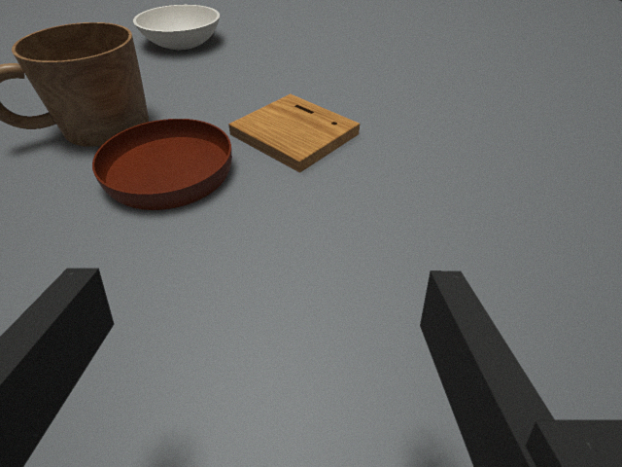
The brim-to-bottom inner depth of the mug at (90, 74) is 6.6cm.
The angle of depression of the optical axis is 45 deg.
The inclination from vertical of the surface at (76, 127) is 6 deg.
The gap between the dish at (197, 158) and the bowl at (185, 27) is 16.6cm.
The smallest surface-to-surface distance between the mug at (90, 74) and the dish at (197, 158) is 1.3cm.
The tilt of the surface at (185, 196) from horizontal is 81 deg.
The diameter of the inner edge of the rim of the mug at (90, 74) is 7.6cm.
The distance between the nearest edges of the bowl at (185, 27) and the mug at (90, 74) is 10.6cm.
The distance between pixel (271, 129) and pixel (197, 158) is 6.1cm.
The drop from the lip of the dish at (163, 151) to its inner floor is 1.4cm.
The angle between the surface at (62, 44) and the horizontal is 86 deg.
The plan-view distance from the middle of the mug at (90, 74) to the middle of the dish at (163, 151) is 9.6cm.
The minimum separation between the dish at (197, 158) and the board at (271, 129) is 1.6cm.
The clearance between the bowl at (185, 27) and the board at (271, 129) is 15.5cm.
